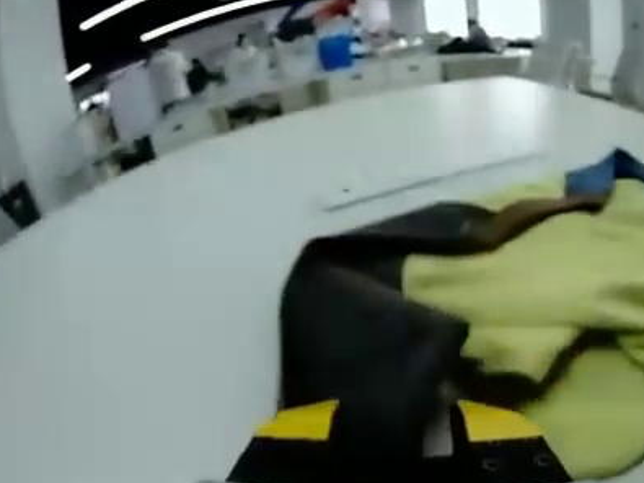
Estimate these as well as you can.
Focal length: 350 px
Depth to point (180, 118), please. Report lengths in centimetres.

193.6 cm.

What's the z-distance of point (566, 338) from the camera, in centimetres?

12.3 cm.

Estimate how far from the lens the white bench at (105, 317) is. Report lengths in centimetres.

28.0 cm.

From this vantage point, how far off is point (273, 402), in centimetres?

17.0 cm.

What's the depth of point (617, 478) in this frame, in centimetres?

7.7 cm.

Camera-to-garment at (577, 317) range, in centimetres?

12.6 cm.

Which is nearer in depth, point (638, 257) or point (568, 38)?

Point (638, 257).

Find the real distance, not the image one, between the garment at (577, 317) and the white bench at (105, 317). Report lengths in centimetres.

36.4 cm.

